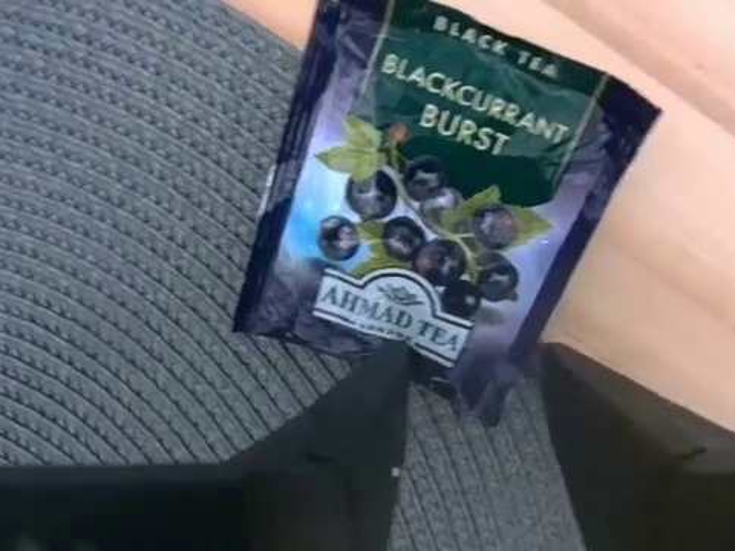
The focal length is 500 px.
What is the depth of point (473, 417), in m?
0.10
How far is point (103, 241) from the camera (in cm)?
11.8
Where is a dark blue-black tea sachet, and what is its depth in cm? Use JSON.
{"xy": [463, 138], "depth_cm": 9.5}
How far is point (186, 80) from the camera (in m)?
0.11
